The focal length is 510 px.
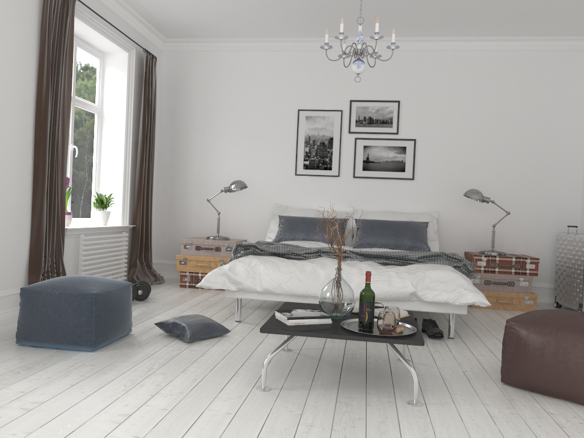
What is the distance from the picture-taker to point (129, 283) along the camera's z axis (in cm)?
352

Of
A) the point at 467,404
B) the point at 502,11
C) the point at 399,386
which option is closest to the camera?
the point at 467,404

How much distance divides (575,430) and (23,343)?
3.05 metres

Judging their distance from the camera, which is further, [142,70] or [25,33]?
[142,70]

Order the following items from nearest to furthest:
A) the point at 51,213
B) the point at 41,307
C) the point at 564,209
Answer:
1. the point at 41,307
2. the point at 51,213
3. the point at 564,209

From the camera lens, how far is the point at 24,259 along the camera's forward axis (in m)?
4.05

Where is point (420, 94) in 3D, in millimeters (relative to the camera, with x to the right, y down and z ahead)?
(1523, -1482, 6015)

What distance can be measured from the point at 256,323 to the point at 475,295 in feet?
5.55

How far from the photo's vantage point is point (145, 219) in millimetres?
5916

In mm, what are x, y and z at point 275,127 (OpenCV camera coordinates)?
(-209, -1135, 6274)

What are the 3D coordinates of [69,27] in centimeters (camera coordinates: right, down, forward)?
(-192, -165, 437)

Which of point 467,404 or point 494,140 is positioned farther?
point 494,140

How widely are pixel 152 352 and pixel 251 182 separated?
3454 millimetres

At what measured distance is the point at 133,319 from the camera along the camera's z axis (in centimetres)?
404

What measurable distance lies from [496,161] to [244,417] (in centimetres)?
475

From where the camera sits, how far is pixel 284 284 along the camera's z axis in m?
3.87

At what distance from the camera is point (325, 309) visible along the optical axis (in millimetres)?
2847

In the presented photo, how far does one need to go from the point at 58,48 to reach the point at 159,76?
227 centimetres

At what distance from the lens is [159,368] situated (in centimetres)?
284

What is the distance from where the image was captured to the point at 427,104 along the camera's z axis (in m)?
6.00

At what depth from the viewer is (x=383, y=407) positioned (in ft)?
7.90

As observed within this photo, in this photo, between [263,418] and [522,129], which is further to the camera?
[522,129]

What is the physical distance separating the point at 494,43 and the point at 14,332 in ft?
18.5
